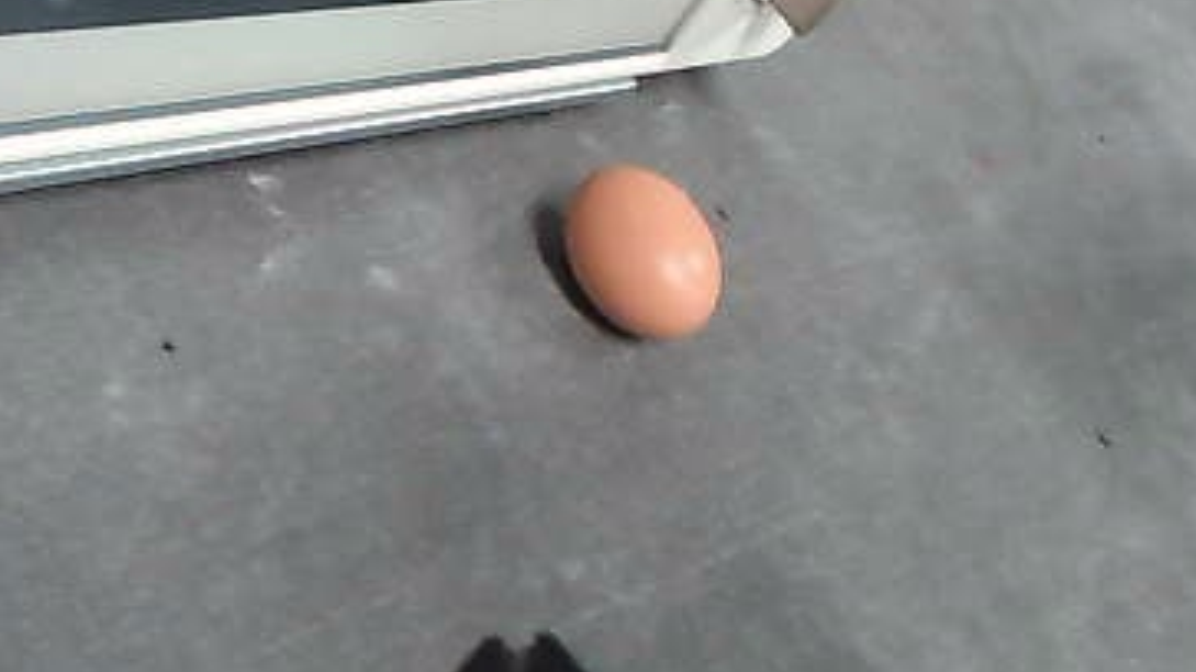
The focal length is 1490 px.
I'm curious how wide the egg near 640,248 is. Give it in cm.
5.7 cm
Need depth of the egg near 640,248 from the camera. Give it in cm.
45.0 cm
